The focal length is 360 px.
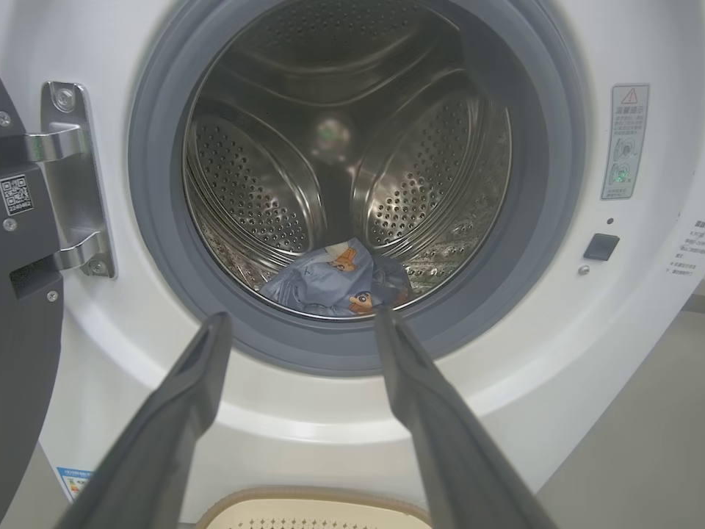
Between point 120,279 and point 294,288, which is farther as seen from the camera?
point 294,288

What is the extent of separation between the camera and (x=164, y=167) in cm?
22.7

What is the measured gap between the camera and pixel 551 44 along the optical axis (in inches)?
8.57

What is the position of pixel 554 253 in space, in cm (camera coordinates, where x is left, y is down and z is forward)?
(-15.8, -0.9, 29.9)

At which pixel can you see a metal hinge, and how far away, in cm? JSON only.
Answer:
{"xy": [70, 177], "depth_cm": 20.5}

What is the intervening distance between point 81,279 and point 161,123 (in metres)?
0.14

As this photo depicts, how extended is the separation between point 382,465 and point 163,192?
348mm

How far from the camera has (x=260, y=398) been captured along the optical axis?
35.4cm

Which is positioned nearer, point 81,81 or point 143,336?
point 81,81

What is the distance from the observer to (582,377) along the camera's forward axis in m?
0.35

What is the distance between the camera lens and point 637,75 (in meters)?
0.23

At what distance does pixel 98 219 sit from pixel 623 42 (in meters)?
0.36

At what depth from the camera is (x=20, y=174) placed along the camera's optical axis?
0.566 ft

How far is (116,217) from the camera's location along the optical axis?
0.789 ft

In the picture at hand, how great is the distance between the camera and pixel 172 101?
0.683 feet

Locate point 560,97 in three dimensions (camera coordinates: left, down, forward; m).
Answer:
(-0.130, -0.105, 0.234)

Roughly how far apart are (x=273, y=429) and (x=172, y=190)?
255 millimetres

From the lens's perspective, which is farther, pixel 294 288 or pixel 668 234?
pixel 294 288
